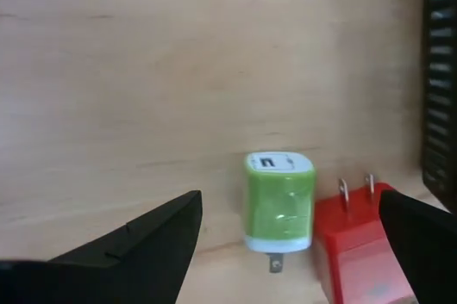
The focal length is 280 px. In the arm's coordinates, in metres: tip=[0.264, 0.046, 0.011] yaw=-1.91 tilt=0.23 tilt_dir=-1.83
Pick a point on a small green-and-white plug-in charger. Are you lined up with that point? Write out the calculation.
Small green-and-white plug-in charger: pixel (279, 200)
Where the gripper would land: (293, 200)
Gap right in the picture ≈ -0.007 m
Gap up in the picture ≈ 0.002 m
Picture right, in the arm's axes = (cos(yaw), sin(yaw)) = (cos(-1.91), sin(-1.91)) = (-0.333, -0.943)
Picture up, in the arm's axes = (-sin(yaw), cos(yaw)) = (0.943, -0.333)
Move = gap right × picture right + gap up × picture up = -0.007 × (-0.333, -0.943) + 0.002 × (0.943, -0.333) = (0.004, 0.006) m
Target = tip + move = (0.264, 0.046) + (0.004, 0.006) = (0.268, 0.052) m
Length of the move = √(0.004² + 0.006²) = 0.007 m
Lined up (within 0.02 m)? 0.007 < 0.02, so yes
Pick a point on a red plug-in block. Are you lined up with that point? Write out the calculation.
Red plug-in block: pixel (361, 244)
Where the gripper would land: (293, 200)
Gap right in the picture ≈ 0.031 m
Gap up in the picture ≈ -0.025 m
Picture right, in the arm's axes = (cos(yaw), sin(yaw)) = (cos(-1.91), sin(-1.91)) = (-0.333, -0.943)
Picture up, in the arm's axes = (-sin(yaw), cos(yaw)) = (0.943, -0.333)
Move = gap right × picture right + gap up × picture up = 0.031 × (-0.333, -0.943) + (-0.025) × (0.943, -0.333) = (-0.034, -0.021) m
Target = tip + move = (0.264, 0.046) + (-0.034, -0.021) = (0.230, 0.025) m
Length of the move = √((-0.034)² + (-0.021)²) = 0.040 m
Lined up (within 0.02 m)? 0.040 ≥ 0.02, so no
